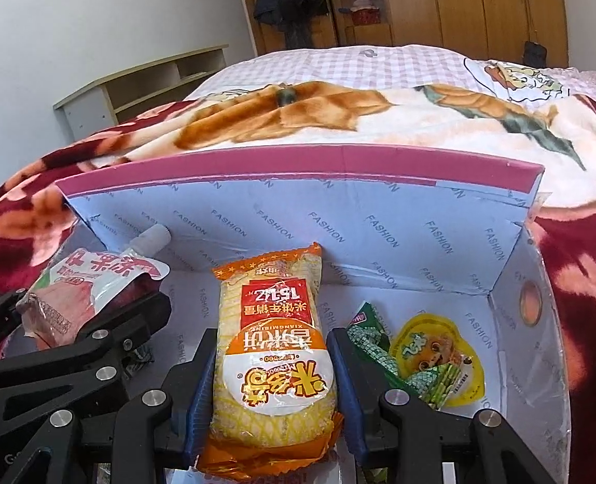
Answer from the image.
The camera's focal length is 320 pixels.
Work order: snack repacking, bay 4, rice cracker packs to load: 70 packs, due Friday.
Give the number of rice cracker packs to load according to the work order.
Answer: 70 packs
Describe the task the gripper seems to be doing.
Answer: The gripper seems to be picking up a packaged snack from a box or placing it there.
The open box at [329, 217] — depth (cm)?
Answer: 14.4
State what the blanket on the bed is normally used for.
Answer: It is normally used to keep a person warm while resting or sleeping.
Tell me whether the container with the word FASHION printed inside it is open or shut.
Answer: It is open, with its contents visible.
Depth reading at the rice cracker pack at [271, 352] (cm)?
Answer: 9.7
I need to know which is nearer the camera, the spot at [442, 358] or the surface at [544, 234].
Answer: spot at [442, 358]
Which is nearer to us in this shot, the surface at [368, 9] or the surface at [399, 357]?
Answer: surface at [399, 357]
